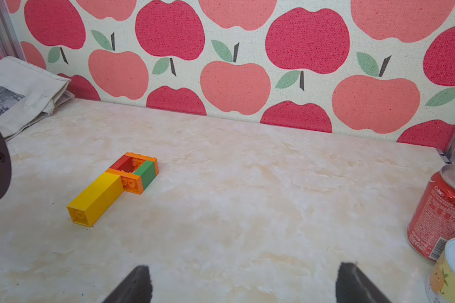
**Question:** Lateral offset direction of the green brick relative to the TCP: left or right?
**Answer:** left

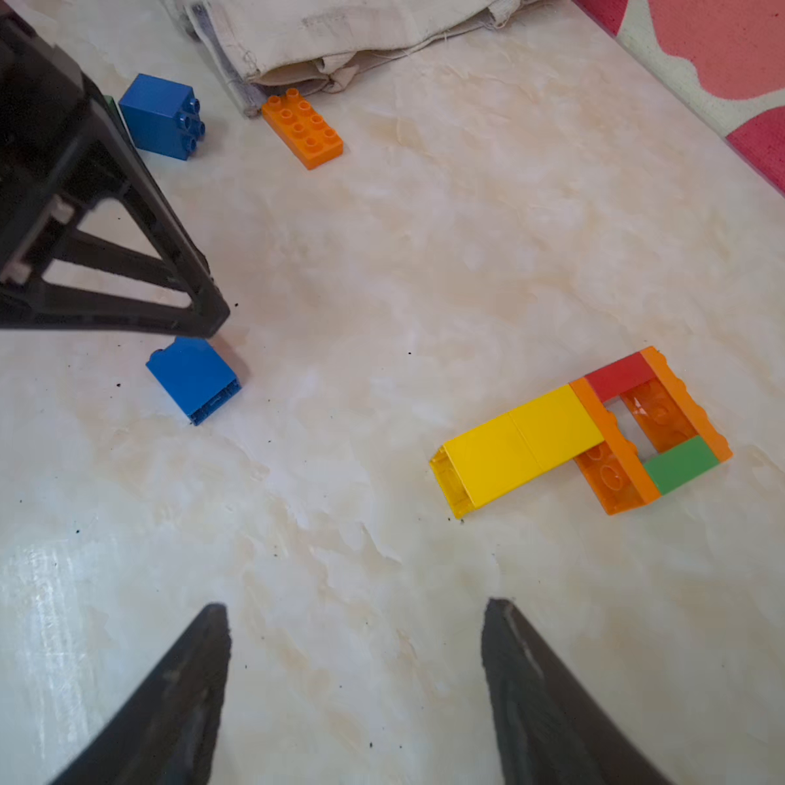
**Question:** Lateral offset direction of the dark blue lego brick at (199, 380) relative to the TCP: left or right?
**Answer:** left

